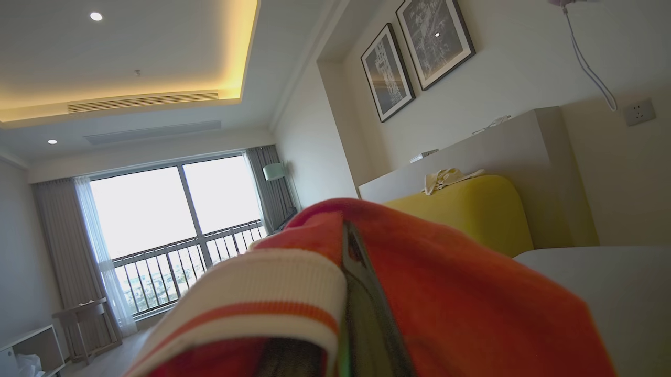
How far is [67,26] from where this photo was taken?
1747 mm

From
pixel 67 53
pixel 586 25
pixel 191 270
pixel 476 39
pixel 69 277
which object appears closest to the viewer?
pixel 586 25

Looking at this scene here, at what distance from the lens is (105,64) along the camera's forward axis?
7.090 ft

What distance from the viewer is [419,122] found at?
180.2cm

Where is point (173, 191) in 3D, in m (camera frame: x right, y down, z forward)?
(-2.077, 0.056, 3.320)

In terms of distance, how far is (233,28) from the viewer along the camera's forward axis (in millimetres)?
2198

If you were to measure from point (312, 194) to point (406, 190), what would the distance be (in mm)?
1536

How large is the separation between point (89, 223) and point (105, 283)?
689mm

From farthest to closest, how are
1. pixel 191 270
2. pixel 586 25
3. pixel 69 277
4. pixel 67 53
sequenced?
1. pixel 191 270
2. pixel 69 277
3. pixel 67 53
4. pixel 586 25

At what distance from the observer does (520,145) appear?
3.313 ft

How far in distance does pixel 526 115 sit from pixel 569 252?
51.3 cm

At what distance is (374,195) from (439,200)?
0.792 metres

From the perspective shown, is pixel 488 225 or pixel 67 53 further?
pixel 67 53

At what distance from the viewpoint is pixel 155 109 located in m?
2.634

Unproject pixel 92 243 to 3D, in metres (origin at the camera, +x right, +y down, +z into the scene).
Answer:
(-2.587, 0.600, 2.679)

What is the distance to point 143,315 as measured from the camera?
9.407ft

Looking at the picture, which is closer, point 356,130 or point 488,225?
point 488,225

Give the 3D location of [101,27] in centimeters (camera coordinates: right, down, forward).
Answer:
(-173.8, -119.2, 184.3)

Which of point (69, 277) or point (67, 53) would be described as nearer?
point (67, 53)

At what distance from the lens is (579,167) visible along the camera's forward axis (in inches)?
41.66

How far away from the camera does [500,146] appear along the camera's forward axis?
1.078 m

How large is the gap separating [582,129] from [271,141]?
3285mm

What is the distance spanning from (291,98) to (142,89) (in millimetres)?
1505
